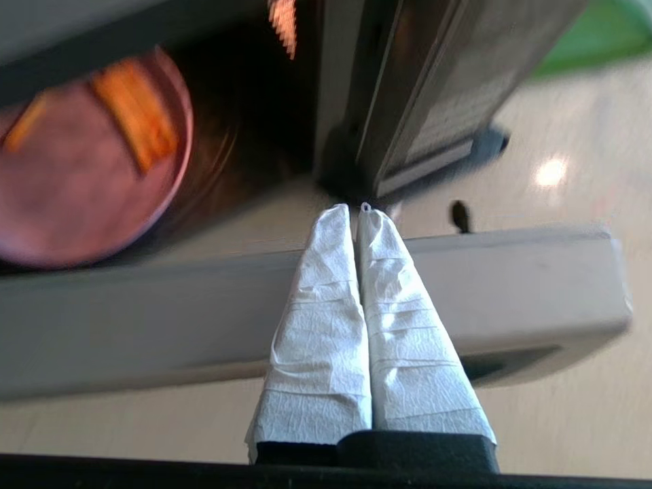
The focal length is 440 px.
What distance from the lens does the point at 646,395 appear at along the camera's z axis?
40.2 centimetres

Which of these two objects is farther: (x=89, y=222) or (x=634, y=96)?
(x=634, y=96)

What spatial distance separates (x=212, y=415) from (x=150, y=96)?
0.914 feet

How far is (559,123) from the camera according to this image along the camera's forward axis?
17.49 inches

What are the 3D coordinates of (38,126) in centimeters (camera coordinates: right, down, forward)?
(-24.3, -9.9, 35.7)

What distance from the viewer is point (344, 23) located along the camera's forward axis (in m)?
0.225

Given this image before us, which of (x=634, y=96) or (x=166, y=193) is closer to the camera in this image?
(x=166, y=193)

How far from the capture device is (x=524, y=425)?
0.388 m

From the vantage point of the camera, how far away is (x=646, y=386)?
40.4 cm

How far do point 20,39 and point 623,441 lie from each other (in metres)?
0.503

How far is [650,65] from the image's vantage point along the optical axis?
18.24 inches

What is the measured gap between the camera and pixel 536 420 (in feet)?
1.280

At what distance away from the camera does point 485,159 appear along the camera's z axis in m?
0.428

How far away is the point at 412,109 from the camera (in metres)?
0.264

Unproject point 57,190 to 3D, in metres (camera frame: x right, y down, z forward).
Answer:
(-0.221, -0.044, 0.349)

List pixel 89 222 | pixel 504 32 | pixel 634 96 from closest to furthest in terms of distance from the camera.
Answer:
pixel 504 32, pixel 89 222, pixel 634 96

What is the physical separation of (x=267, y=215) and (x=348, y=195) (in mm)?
79

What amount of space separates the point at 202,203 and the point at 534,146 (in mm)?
324

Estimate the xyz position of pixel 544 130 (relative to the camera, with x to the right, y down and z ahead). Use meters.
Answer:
(0.217, -0.113, 0.442)

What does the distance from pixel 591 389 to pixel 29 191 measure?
20.27 inches

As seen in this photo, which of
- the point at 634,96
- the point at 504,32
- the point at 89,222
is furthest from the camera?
the point at 634,96

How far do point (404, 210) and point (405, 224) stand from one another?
1.3 centimetres
